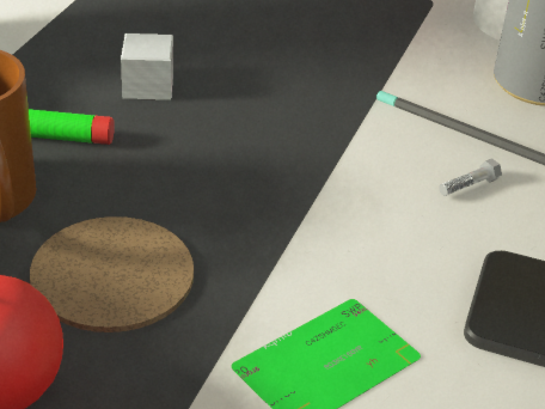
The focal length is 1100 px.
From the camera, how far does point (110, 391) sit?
1.777ft

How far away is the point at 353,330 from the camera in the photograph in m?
0.584

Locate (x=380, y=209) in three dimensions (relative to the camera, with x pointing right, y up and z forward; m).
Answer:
(0.065, -0.003, 0.667)

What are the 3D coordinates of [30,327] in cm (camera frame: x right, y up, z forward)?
(-11.1, -5.6, 49.7)

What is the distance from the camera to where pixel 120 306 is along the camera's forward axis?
1.912 ft

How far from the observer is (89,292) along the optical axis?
1.935 ft

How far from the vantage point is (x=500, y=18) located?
82.5 cm

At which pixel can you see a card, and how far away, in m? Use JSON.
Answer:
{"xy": [324, 364], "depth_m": 0.564}

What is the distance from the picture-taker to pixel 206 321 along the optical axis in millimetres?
584

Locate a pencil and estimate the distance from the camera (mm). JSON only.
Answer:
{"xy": [472, 132], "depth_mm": 728}

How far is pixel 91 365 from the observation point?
1.819 ft

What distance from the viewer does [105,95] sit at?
747 mm

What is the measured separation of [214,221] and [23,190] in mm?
114
